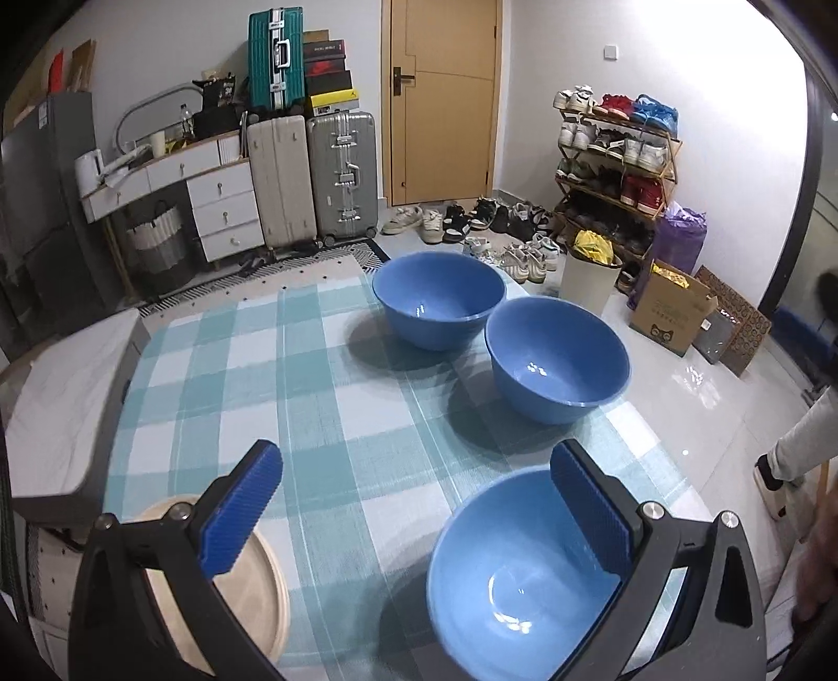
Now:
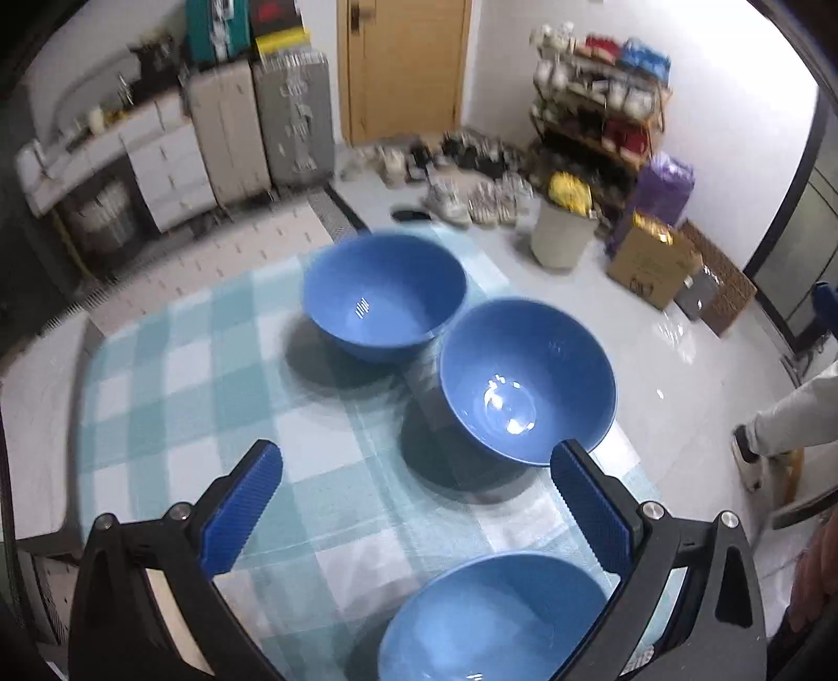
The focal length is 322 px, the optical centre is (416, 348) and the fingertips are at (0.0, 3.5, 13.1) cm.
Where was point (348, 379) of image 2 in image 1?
[402, 364]
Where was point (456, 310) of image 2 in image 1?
[498, 302]
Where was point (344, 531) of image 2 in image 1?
[392, 483]
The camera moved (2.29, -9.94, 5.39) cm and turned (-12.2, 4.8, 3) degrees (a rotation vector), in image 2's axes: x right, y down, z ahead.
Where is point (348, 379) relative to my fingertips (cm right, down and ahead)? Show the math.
Same point in image 1: (402, 364)
Lens distortion: small
With the camera's turn undone = (402, 364) rotated by (12.2, -4.8, -3) degrees = (373, 296)
Shift in y = 296 - 379 = -83 px
Pixels from centre = 296 - 348 = -52 px
Depth = (focal length · move down - pixels from centre · move ahead) / shift = (322 · (-9.94) - (-52) · 5.39) / (-83) = (-3200.68 - (-280.28)) / (-83) = -2920.4 / (-83) = 35.2 cm
Right of the camera ≈ -7.6 cm
Down from the camera ≈ 3.4 cm
From the fingertips = (right, down, depth) - fingertips = (-7.6, 3.4, 35.2) - (0.0, 3.5, 13.1) = (-7.6, -0.1, 22.1) cm
Between the fingers? no
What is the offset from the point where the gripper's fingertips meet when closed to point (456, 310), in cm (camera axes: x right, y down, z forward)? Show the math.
Same point in image 1: (498, 302)
Lens distortion: small
With the camera's turn undone = (498, 302) rotated by (12.2, -4.8, -3) degrees = (469, 226)
Shift in y = 226 - 310 = -84 px
Pixels from centre = 226 - 348 = -122 px
Depth = (focal length · move down - pixels from centre · move ahead) / shift = (322 · (-9.94) - (-122) · 5.39) / (-84) = (-3200.68 - (-657.58)) / (-84) = -2543.1 / (-84) = 30.3 cm
Right of the camera = (x - centre x) · depth / focal length = (456 - 416) · 30.3 / 322 = 3.8 cm
Down from the camera = (y - centre y) · depth / focal length = (310 - 348) · 30.3 / 322 = -3.6 cm
From the fingertips = (right, down, depth) - fingertips = (3.8, -3.6, 30.3) - (0.0, 3.5, 13.1) = (3.8, -7.1, 17.2) cm
Between the fingers? no
